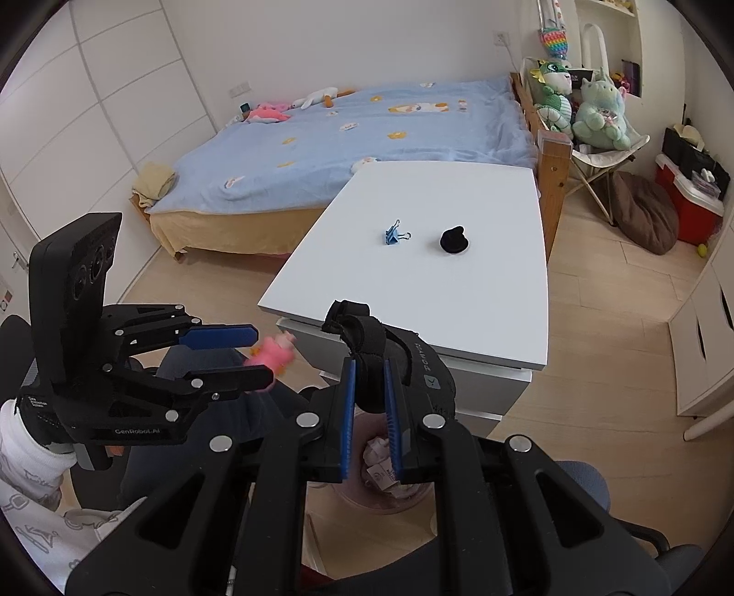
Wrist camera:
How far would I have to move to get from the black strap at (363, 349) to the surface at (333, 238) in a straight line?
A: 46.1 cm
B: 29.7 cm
B
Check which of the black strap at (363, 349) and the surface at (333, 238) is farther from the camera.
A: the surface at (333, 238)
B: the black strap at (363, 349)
A
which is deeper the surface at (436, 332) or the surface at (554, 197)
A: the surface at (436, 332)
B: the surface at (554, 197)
B
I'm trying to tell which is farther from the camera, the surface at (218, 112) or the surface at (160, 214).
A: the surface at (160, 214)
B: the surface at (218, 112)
B
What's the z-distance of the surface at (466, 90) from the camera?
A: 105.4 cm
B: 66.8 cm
A
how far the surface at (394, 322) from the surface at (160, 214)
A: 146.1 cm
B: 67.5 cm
A
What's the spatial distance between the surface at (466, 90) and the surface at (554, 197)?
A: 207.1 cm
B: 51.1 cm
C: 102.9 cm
C
